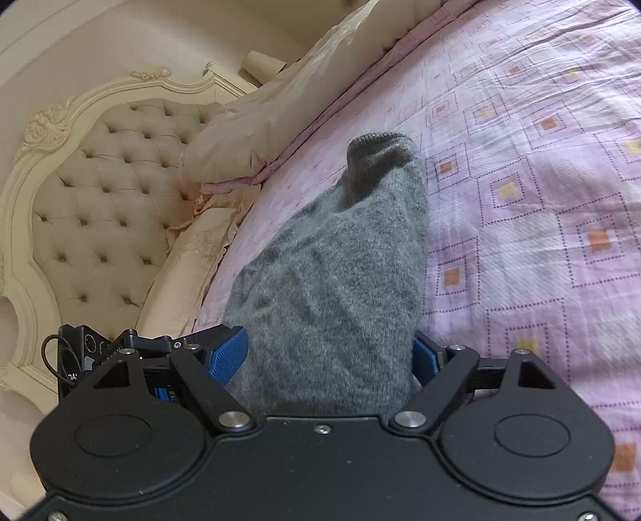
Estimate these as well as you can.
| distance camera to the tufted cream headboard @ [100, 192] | 856 mm |
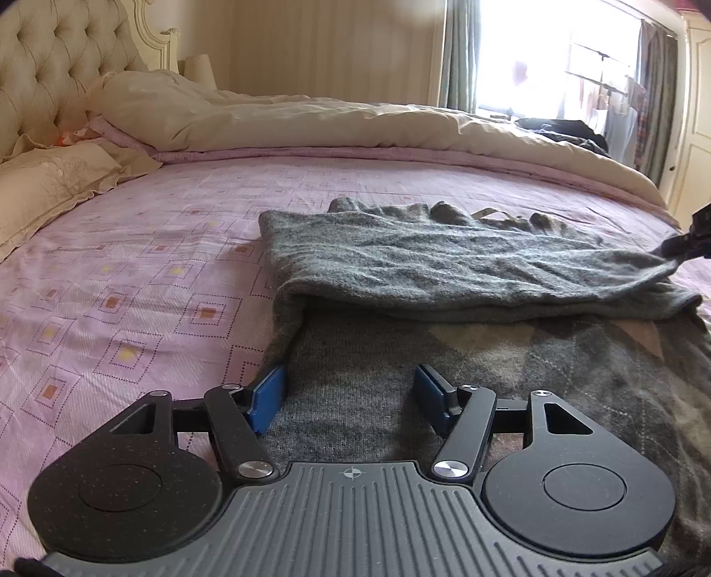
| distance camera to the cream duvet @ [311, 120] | 584 mm |
